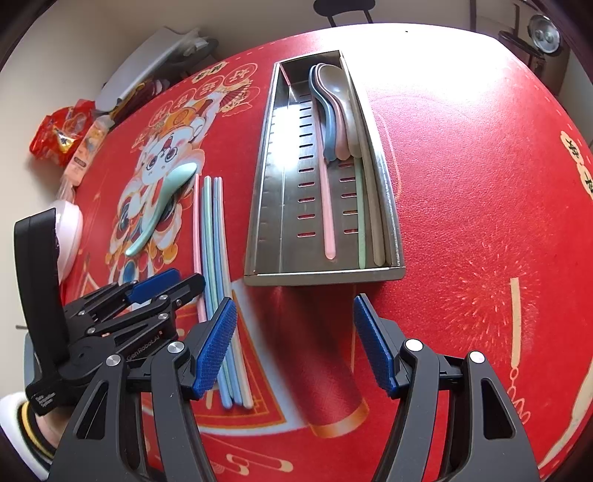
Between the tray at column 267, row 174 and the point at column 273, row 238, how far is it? It's about 5.1 cm.
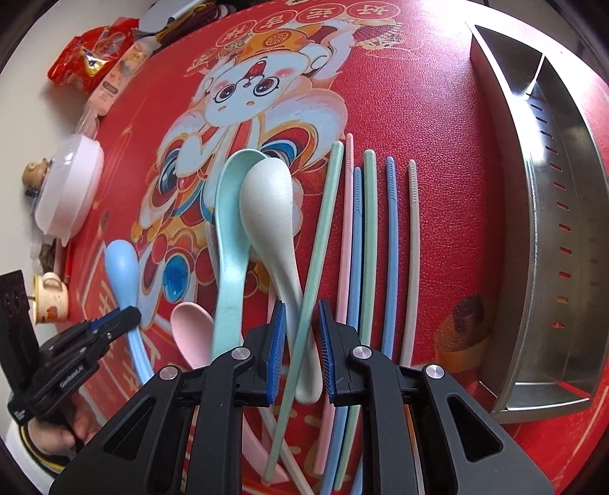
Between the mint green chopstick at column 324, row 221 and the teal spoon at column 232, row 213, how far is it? It's about 5.7 cm.
